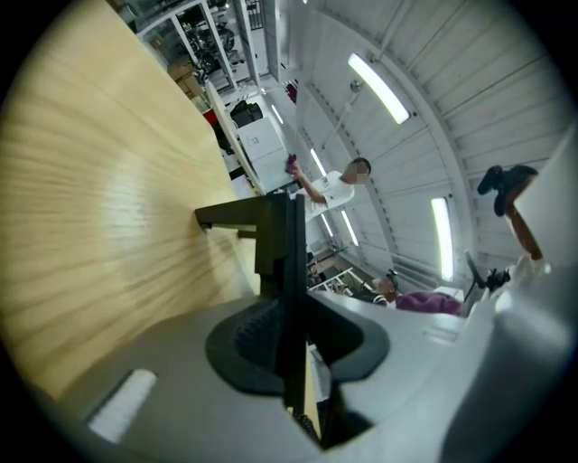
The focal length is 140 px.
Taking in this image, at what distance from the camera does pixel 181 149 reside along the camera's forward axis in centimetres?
13.1

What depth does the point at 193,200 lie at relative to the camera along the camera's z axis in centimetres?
13.2

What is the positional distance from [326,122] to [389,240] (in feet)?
10.871

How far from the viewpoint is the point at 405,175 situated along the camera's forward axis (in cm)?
175.5

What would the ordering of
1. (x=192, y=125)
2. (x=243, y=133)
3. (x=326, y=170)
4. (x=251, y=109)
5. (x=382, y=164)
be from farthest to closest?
(x=326, y=170)
(x=382, y=164)
(x=251, y=109)
(x=243, y=133)
(x=192, y=125)

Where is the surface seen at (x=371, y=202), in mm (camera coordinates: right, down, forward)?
(1784, -554, 2726)

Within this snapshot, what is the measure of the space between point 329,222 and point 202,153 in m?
4.608

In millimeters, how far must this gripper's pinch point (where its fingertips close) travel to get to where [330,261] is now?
5203

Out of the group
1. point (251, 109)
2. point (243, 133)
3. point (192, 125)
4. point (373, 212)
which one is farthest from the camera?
point (373, 212)

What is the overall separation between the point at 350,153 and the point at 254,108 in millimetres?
2158

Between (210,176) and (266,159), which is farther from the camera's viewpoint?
(266,159)

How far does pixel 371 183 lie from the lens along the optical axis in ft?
8.784

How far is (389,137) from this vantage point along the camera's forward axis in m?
1.671

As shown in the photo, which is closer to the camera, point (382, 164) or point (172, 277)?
point (172, 277)

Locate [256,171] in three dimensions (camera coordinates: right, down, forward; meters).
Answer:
(-0.230, -0.373, 0.858)

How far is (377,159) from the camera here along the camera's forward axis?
2.199m

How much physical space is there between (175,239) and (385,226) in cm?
348.0

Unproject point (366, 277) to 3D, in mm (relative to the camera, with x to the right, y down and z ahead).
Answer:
(2435, 1613, 3929)

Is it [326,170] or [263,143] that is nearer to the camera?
[263,143]

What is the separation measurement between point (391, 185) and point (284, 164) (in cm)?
233.8

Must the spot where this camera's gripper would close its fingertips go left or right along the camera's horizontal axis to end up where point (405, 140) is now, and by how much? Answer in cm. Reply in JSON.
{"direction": "right", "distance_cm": 166.7}

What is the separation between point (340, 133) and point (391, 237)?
2.654 metres

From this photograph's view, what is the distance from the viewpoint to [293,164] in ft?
3.006

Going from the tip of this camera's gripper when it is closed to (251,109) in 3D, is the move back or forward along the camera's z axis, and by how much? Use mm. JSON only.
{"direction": "forward", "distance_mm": 1322}

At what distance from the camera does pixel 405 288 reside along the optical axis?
239.1 cm

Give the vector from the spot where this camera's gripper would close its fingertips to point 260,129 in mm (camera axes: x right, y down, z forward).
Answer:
(-201, -680, 648)

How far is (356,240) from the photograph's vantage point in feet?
13.495
